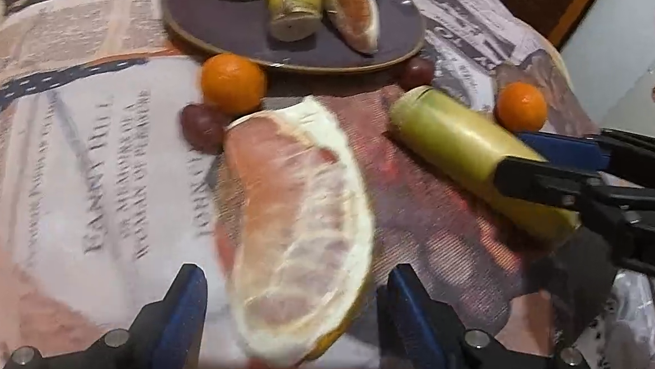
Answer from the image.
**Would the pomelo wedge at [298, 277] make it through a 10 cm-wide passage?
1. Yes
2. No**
1

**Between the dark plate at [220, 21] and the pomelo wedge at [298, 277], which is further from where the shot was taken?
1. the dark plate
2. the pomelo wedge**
1

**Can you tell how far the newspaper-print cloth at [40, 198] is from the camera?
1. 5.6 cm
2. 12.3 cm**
2

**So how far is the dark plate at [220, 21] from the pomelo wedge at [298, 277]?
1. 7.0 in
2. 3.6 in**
1

